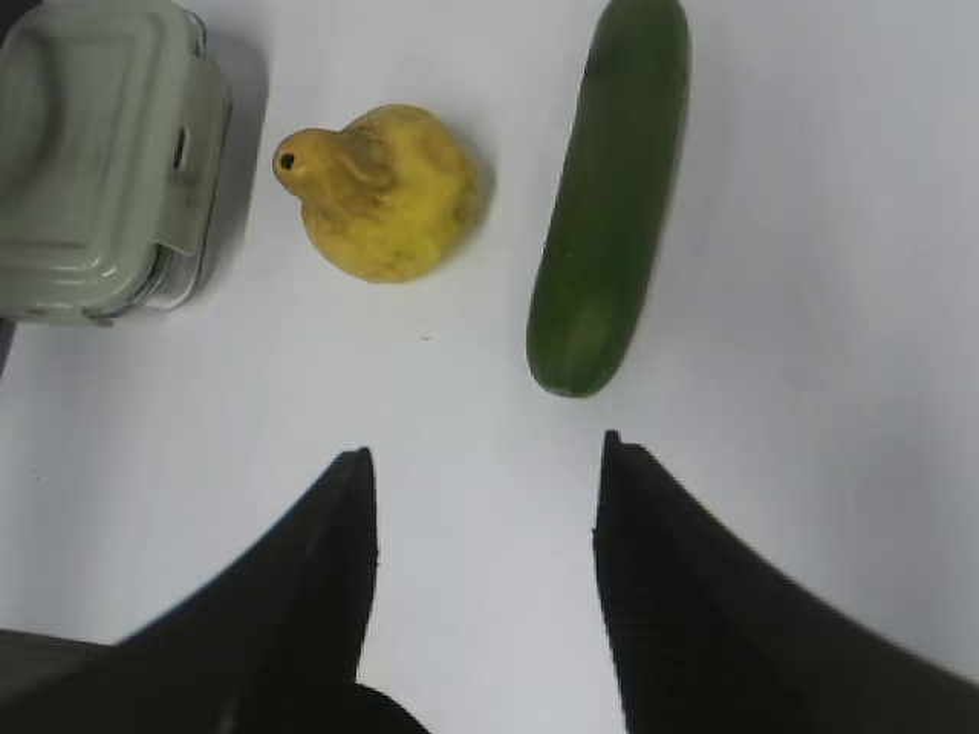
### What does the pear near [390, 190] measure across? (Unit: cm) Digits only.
7.2

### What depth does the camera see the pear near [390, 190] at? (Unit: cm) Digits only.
28.1

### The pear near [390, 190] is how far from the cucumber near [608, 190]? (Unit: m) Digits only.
0.082

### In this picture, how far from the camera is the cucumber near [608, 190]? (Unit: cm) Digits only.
28.6

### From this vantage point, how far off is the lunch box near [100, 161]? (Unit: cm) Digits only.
31.5

